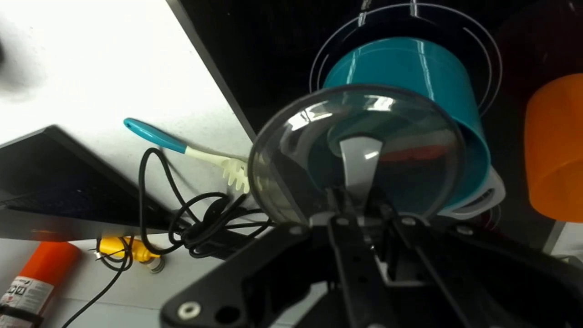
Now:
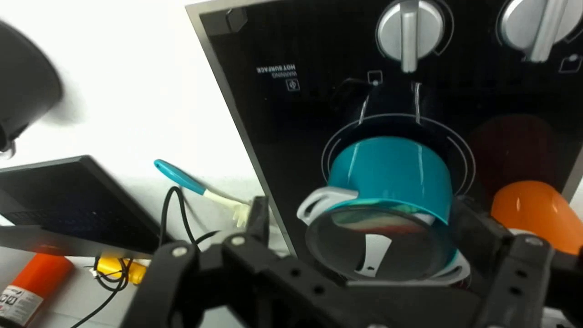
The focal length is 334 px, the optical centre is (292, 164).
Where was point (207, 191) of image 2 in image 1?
[188, 148]
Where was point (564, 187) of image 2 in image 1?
out of view
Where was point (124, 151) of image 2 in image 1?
[89, 113]
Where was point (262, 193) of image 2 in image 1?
[250, 142]
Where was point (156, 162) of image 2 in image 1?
[126, 121]
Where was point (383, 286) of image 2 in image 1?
on the gripper
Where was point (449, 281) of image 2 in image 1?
[476, 211]
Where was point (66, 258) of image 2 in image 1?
[70, 243]
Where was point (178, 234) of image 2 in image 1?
[172, 203]
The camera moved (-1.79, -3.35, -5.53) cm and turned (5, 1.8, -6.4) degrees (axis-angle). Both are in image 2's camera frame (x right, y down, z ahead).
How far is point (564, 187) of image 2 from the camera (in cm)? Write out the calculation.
Match in image 1: out of view, so can't triangulate
Depth by eye: about 28.6 cm
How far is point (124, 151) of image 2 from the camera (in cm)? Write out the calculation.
Match in image 1: (89, 113)
Lens distortion: small
Corrected for the turn = (89, 113) rotated by (-5, -1.8, 6.4) degrees = (82, 119)
Parallax in x = 82 - 124 = -42 px
Pixels from centre = 82 - 292 = -210 px
Depth = (focal length * move right - pixels from centre * move ahead) / parallax = (334 * (-1.79) - (-210) * (-5.53)) / (-42) = (-597.86 - 1161.3) / (-42) = -1759.16 / (-42) = 41.9 cm
